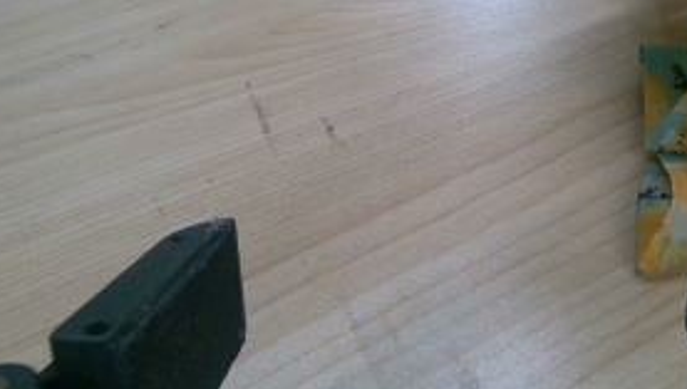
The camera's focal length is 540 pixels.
Length of the straight line joining pixel 646,1 and pixel 58,167 (cm)?
Looks like 24.0 centimeters.
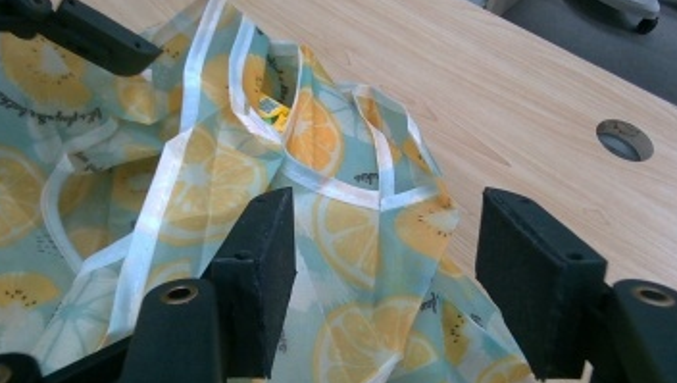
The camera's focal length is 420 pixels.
Length of the straight line joining pixel 445,362 and pixel 443,295 (cm)?
Looks like 3.5 centimeters.
